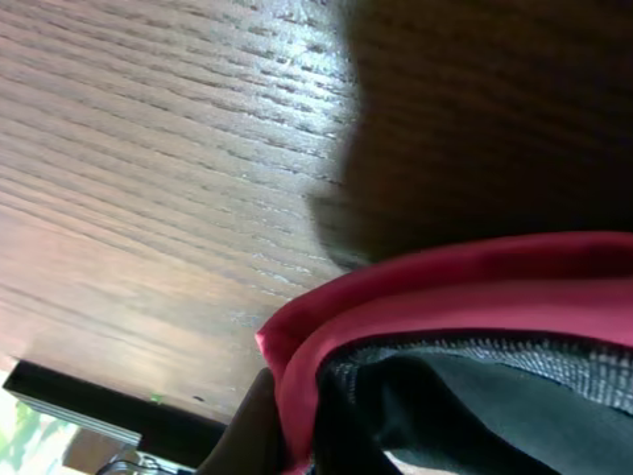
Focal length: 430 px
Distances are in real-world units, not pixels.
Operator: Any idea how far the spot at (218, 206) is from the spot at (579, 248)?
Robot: 7.3 centimeters
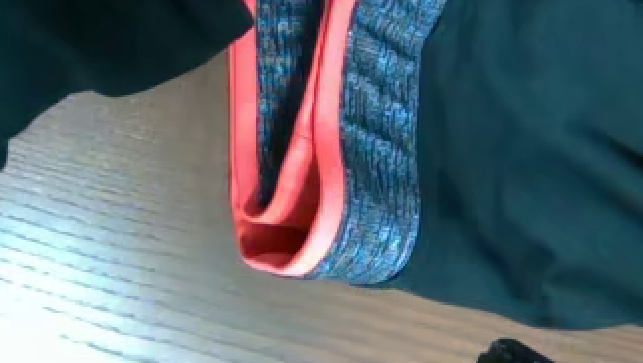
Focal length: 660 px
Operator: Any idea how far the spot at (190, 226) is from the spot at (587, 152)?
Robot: 18.2 centimeters
